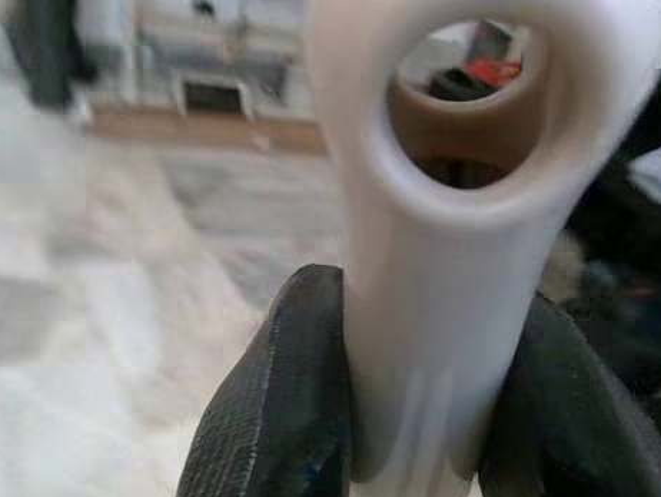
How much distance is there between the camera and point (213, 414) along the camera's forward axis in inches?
2.63

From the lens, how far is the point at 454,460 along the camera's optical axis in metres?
0.076

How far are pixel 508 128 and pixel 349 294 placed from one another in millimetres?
25

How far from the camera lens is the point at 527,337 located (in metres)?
0.073

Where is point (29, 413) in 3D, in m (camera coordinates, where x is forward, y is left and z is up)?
(0.966, 0.485, -0.266)

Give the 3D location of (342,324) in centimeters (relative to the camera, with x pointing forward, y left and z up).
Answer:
(7.1, -0.2, -0.9)

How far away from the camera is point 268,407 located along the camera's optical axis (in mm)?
62

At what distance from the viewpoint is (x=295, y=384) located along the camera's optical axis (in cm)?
6.4

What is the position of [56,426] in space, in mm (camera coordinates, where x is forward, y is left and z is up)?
(958, 438, -285)

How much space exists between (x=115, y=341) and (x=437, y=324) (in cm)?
113.8

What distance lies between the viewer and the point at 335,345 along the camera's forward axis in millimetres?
70

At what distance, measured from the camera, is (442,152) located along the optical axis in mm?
64

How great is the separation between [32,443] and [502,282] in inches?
41.05

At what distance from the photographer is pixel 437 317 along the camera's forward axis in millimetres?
60

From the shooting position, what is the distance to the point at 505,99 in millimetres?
63

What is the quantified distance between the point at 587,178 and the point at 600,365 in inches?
1.04
